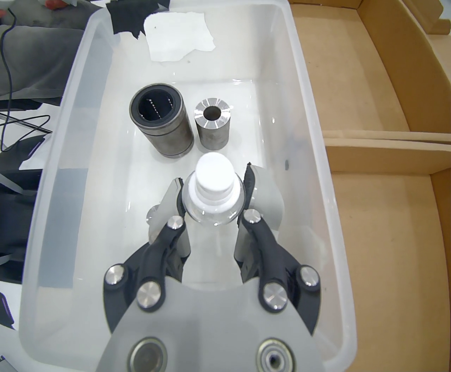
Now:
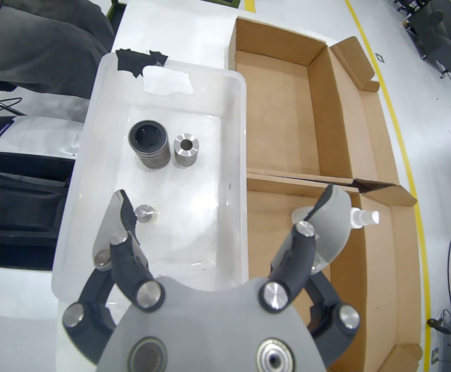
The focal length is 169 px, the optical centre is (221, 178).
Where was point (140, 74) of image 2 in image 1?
[141, 32]
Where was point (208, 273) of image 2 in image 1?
hidden
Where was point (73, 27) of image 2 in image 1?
hidden
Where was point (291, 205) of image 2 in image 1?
[380, 190]
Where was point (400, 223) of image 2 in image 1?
out of view
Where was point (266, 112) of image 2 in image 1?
[316, 65]
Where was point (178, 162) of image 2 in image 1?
[205, 144]
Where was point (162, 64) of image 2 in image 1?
[167, 8]
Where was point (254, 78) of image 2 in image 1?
hidden
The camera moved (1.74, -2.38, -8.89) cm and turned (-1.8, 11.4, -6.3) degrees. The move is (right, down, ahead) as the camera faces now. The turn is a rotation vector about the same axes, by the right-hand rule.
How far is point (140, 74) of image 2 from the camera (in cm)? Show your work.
Same point in image 1: (141, 32)
Lens distortion: too large to triangulate
Depth ~ 24.1 cm
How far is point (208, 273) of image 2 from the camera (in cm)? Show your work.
Same point in image 1: hidden, so can't triangulate
Depth ~ 26.9 cm
